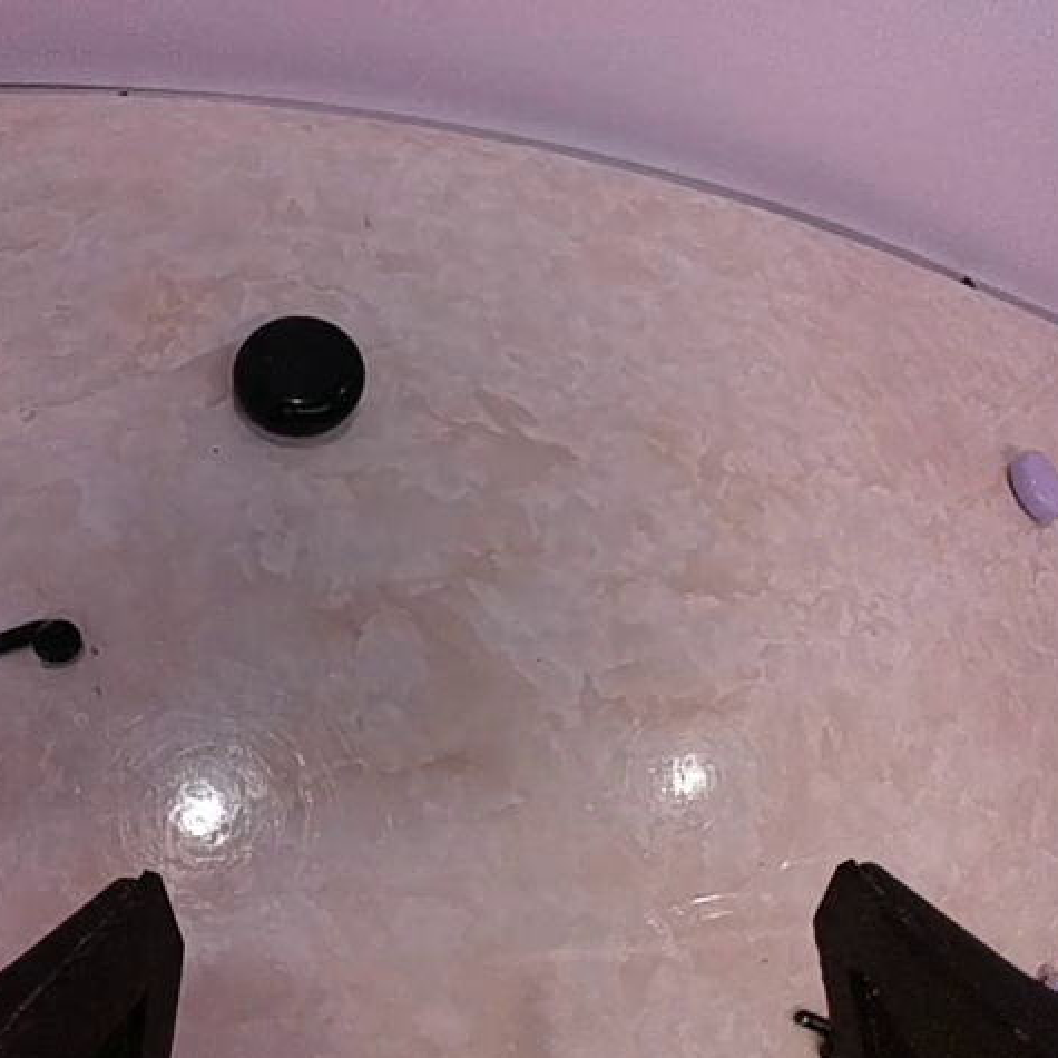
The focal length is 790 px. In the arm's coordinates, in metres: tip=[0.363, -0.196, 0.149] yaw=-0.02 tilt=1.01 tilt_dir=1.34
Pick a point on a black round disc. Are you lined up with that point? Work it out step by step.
Black round disc: pixel (299, 375)
Where the gripper would land, going straight down: (341, 932)
Gap right in the picture ≈ -0.031 m
Gap up in the picture ≈ 0.184 m
Picture right, in the arm's axes = (cos(yaw), sin(yaw)) = (cos(-0.02), sin(-0.02)) = (1.000, -0.020)
Picture up, in the arm's axes = (-sin(yaw), cos(yaw)) = (0.020, 1.000)
Move = gap right * picture right + gap up * picture up = -0.031 * (1.000, -0.020) + 0.184 * (0.020, 1.000) = (-0.027, 0.185) m
Target = tip + move = (0.363, -0.196) + (-0.027, 0.185) = (0.336, -0.011) m
Length of the move = sqrt((-0.027)^2 + 0.185^2) = 0.187 m
Lined up (within 0.02 m)? 0.187 >= 0.02, so no
